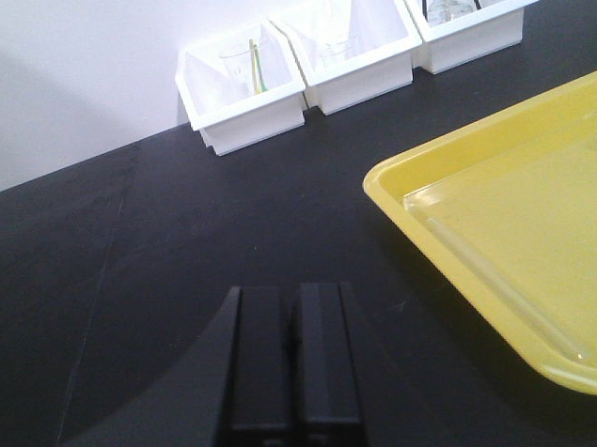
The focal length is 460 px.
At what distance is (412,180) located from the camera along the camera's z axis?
0.416m

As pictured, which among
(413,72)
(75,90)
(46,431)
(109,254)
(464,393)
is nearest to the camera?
(464,393)

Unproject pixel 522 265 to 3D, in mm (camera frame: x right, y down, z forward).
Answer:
(150, 28, 318)

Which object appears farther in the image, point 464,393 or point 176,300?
point 176,300

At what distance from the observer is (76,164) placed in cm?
79.1

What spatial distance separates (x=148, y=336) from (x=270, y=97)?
1.109 feet

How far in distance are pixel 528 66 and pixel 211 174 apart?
1.362 feet

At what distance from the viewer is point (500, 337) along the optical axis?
28.0 cm

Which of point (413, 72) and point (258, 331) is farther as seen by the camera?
point (413, 72)

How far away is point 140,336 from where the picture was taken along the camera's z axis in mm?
379

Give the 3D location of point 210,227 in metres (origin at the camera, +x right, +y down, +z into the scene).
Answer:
(-0.093, 0.005, 0.486)

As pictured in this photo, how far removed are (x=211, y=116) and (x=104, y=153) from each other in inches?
12.14

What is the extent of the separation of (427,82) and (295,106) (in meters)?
0.180

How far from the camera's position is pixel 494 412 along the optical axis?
0.246 metres

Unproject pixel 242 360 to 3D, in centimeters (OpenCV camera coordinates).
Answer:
(-1.1, 2.6, 8.9)

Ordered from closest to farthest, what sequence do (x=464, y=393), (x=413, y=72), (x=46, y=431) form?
(x=464, y=393) < (x=46, y=431) < (x=413, y=72)

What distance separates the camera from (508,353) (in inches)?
10.68

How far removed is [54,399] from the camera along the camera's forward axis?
0.350 metres

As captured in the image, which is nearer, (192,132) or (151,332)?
(151,332)

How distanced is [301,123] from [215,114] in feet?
0.392

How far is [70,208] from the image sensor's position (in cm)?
64.0

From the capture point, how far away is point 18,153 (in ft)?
2.537

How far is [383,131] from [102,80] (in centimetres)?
48.1
